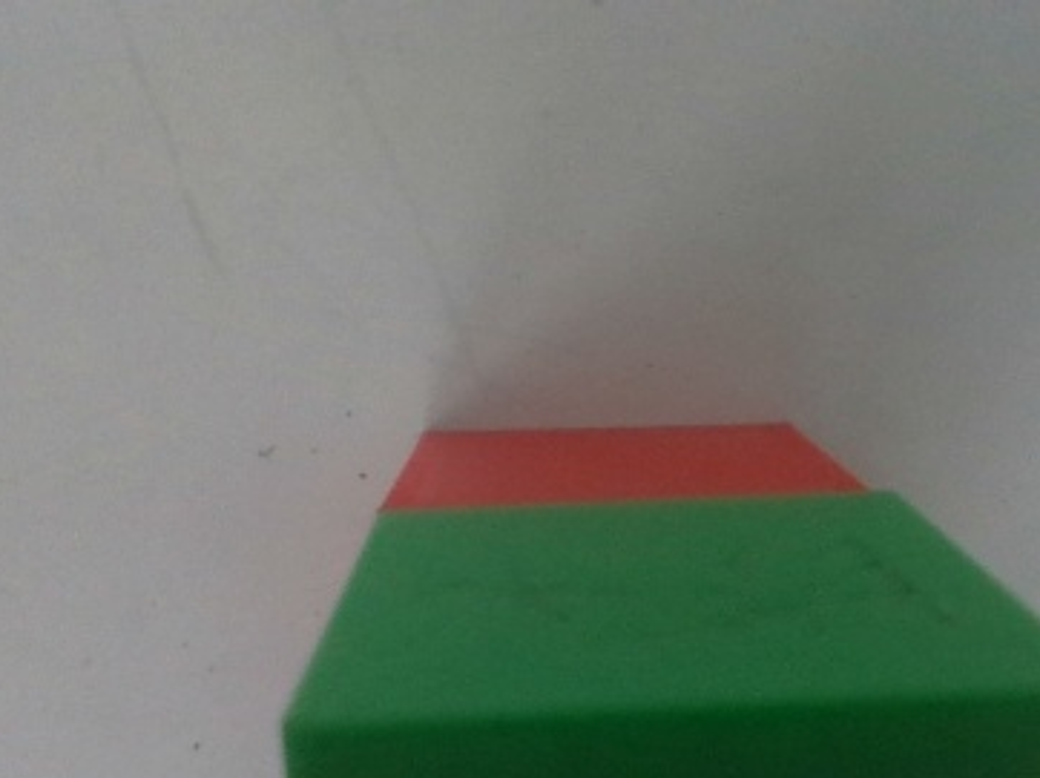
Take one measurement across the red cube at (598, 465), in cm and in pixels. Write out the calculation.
Physical size ≈ 5.3 cm
Opposite edges: (402, 471), (830, 458)
Size in the image = √((830 - 402)² + (471 - 458)²) = 428 px
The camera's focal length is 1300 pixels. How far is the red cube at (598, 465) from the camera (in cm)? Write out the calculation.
Depth = focal length × physical size / size in the image = 1300 × 5.3 / 428 = 16.1 cm
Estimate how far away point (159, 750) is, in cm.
18.0
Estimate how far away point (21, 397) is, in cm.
16.9
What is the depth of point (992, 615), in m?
0.10
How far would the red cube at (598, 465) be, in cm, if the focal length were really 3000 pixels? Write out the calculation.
Depth = focal length × physical size / size in the image = 3000 × 5.3 / 428 = 37.1 cm
